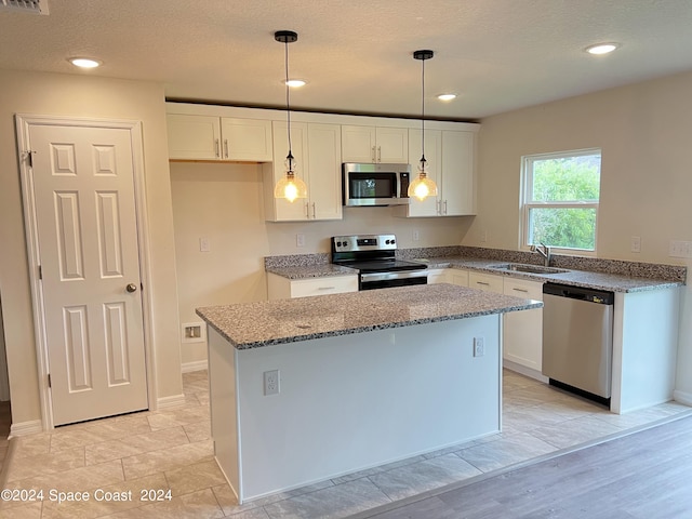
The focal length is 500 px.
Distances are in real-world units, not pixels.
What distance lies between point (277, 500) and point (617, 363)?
2449 mm

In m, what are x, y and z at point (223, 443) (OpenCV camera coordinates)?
(-0.67, 1.00, 2.69)

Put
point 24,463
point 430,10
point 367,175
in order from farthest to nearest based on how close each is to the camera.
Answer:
point 367,175, point 24,463, point 430,10

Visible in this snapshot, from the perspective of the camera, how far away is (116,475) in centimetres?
276

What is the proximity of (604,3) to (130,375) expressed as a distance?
363 centimetres

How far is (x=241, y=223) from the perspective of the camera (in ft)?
15.0

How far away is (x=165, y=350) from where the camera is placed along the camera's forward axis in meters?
3.68

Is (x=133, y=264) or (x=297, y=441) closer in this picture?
(x=297, y=441)

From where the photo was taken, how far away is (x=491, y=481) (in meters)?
2.64

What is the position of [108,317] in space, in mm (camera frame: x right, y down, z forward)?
(-1666, 406, 3484)

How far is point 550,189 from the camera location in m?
4.59

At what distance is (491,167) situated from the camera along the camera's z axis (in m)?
5.16

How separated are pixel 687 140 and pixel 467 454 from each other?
8.61ft

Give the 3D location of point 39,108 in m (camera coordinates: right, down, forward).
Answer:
(-1.97, -0.97, 3.19)

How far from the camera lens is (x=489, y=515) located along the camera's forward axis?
93.0 inches

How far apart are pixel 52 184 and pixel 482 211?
3.97m

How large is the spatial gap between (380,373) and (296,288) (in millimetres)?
1603

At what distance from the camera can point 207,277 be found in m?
4.49

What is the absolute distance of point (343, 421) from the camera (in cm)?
267

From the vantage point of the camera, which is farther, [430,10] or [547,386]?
[547,386]

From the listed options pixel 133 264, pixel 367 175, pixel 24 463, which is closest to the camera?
pixel 24 463

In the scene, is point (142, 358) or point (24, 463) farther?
point (142, 358)

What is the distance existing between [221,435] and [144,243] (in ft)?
5.05
